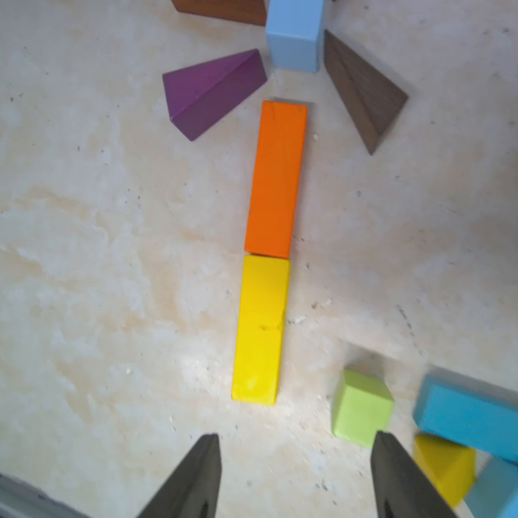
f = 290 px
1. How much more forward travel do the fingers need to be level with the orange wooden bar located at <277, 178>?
4.8 inches
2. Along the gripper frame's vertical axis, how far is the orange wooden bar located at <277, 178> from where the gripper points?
up 2.2 inches
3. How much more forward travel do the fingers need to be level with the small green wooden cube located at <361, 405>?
2.2 inches
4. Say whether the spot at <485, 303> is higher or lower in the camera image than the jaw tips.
higher
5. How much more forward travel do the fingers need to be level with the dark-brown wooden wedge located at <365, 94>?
4.8 inches
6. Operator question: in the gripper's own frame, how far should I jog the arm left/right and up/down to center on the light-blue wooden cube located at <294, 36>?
left 0.2 inches, up 5.0 inches
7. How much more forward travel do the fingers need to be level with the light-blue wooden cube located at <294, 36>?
5.5 inches
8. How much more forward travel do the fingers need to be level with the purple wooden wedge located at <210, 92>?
5.3 inches
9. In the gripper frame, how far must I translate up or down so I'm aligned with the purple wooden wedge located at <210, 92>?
up 4.0 inches
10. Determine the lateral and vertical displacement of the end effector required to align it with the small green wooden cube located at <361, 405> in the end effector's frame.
right 1.4 inches, down 2.0 inches
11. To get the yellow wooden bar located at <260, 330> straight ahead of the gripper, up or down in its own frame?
down
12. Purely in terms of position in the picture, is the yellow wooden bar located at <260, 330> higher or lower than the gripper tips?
higher
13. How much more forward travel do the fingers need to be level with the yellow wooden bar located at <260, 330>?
3.5 inches
